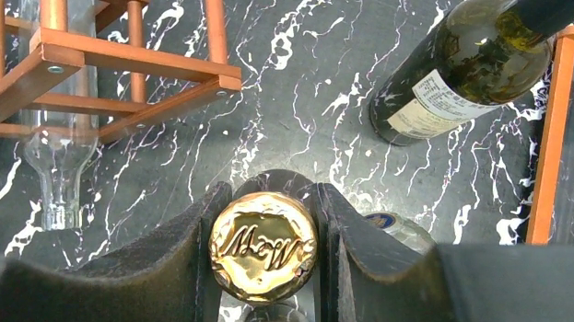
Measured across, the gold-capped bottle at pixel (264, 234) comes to 2.7 cm.
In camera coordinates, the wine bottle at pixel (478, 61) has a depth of 24.6 cm.
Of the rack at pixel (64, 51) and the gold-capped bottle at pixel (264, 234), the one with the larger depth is the rack.
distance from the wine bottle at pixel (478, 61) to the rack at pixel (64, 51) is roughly 23.5 cm
